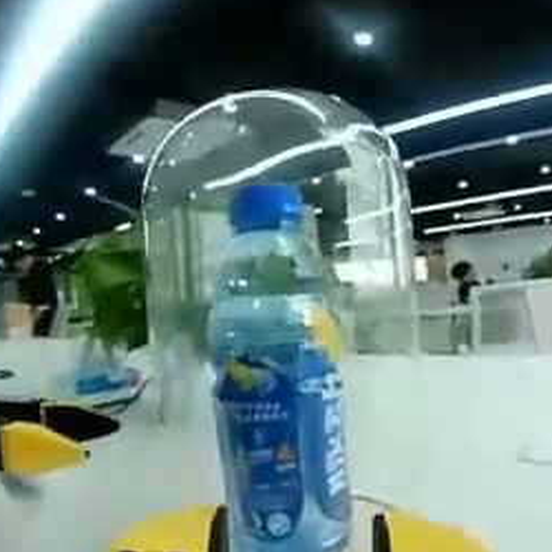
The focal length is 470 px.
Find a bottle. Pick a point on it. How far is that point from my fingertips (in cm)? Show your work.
Where the fingertips would meet: pixel (344, 477), depth ≈ 12.8 cm
Bottle: pixel (274, 341), depth ≈ 21.8 cm
Ahead = object depth − fingertip depth = 21.8 − 12.8 = 9.0 cm
Right of the fingertips ≈ -2.6 cm
Down from the fingertips ≈ -3.0 cm
Straight-line distance = √(ahead² + right² + down²) = √(9.0² + (-2.6)² + (-3.0)²) = 9.8 cm
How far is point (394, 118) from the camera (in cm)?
402.5
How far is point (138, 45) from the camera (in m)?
2.82
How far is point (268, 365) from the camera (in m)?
0.22
